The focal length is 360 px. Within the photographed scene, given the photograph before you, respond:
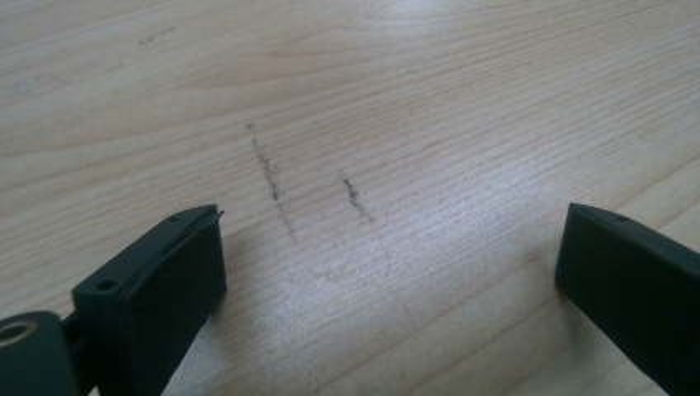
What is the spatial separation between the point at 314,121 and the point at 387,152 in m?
0.03

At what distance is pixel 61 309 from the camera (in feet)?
0.32

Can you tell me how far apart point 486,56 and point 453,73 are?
0.01 metres

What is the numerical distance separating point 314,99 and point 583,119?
8.9cm

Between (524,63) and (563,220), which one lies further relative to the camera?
(524,63)

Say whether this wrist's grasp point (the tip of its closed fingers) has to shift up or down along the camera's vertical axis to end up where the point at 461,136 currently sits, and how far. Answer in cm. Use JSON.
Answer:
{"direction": "up", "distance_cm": 2.7}

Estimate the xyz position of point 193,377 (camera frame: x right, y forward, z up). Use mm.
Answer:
(-39, 89, -45)

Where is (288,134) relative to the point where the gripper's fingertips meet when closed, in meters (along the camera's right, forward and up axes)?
(-0.030, 0.003, 0.028)

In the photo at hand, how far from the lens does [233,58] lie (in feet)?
0.42

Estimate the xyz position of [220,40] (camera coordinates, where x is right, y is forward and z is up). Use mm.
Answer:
(-49, 133, 59)

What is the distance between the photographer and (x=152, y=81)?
126mm

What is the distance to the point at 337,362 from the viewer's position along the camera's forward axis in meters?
0.09

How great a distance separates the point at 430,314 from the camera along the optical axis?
94mm

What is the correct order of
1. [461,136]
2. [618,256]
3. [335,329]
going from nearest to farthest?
[618,256]
[335,329]
[461,136]

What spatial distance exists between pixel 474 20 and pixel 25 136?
162 mm

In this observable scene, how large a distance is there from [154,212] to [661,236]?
0.12m

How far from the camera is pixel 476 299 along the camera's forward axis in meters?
0.10

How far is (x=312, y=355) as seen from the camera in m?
0.09

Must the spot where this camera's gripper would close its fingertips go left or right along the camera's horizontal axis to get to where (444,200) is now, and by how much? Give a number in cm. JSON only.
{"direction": "right", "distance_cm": 1.8}

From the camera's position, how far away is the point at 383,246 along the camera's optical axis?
0.10 meters

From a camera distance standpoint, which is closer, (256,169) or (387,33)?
(256,169)

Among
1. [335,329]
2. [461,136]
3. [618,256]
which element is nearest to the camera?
[618,256]

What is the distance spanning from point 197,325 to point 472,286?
0.07 meters

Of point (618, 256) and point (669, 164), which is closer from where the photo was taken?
point (618, 256)

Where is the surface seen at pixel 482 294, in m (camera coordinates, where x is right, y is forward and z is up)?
(0.035, 0.096, -0.026)

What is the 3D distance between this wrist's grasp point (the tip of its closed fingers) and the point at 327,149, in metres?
0.03

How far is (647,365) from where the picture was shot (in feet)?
0.21
